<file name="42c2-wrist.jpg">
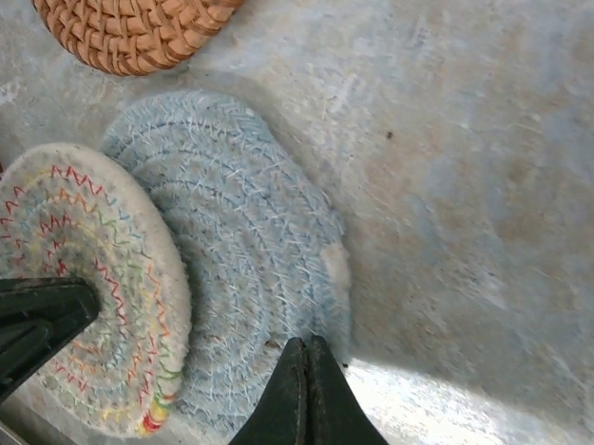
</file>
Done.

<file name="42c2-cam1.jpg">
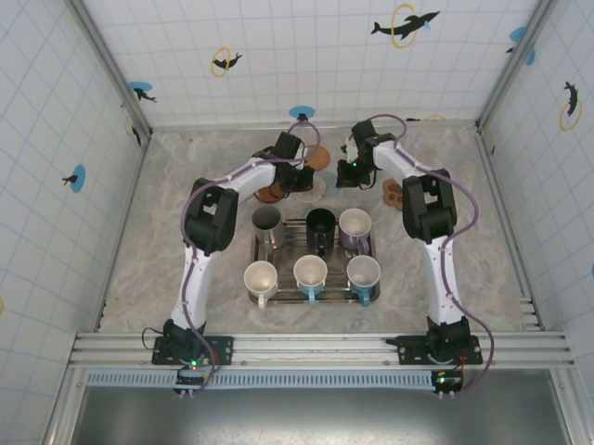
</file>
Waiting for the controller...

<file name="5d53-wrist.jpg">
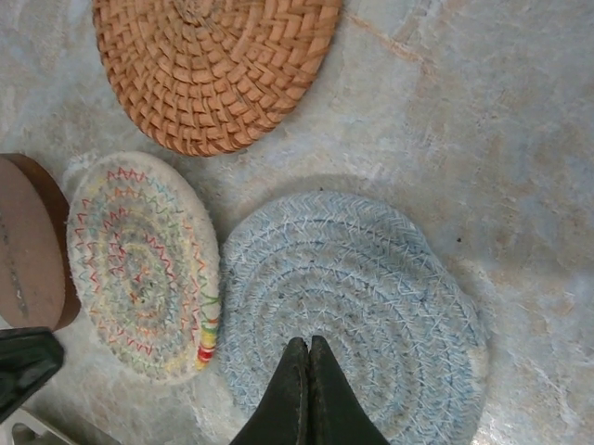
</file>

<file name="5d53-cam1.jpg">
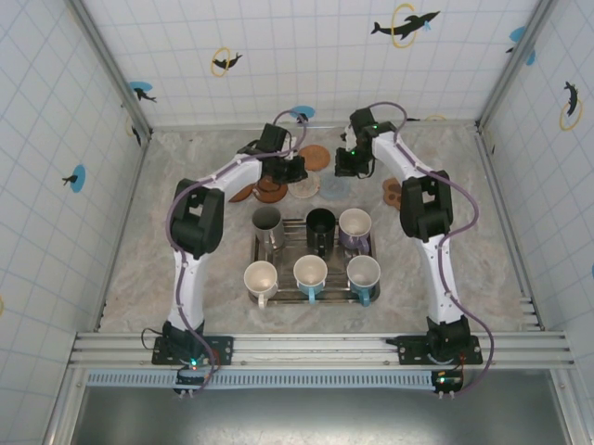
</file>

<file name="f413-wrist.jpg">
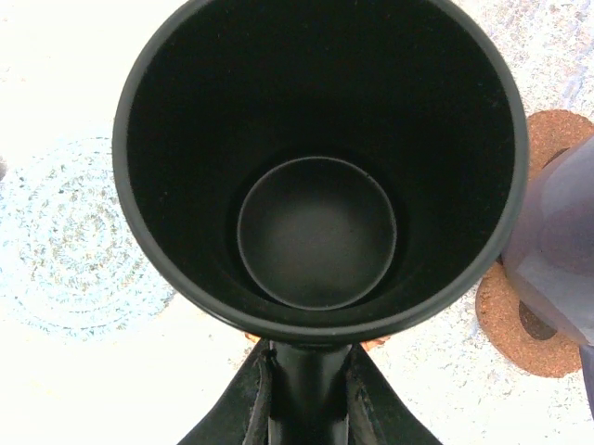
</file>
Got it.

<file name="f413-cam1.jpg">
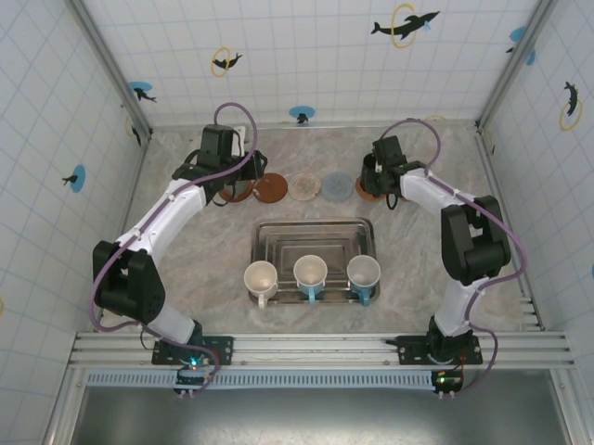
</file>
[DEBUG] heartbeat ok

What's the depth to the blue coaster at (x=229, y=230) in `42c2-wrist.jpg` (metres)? 0.101
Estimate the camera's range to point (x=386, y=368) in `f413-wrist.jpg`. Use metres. 0.162
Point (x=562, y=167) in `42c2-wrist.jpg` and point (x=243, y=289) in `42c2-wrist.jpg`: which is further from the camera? point (x=243, y=289) in `42c2-wrist.jpg`
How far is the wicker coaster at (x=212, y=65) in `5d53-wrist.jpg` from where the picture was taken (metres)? 0.126
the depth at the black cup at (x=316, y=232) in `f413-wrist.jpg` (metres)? 0.128
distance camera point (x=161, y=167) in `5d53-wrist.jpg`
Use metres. 0.144
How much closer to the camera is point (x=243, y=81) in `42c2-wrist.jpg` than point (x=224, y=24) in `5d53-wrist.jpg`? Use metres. 0.025
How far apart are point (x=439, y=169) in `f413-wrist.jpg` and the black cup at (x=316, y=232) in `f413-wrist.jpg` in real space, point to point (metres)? 0.047
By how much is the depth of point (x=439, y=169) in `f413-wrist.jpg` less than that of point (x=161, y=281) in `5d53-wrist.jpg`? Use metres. 0.057
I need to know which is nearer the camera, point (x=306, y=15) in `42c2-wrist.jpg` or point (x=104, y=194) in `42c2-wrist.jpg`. point (x=306, y=15) in `42c2-wrist.jpg`
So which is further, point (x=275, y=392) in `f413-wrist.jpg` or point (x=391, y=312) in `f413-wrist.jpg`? point (x=275, y=392) in `f413-wrist.jpg`
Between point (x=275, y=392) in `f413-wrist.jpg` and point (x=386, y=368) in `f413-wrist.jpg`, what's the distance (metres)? 0.088
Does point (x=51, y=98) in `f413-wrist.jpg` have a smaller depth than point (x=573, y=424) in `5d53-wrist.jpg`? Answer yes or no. No
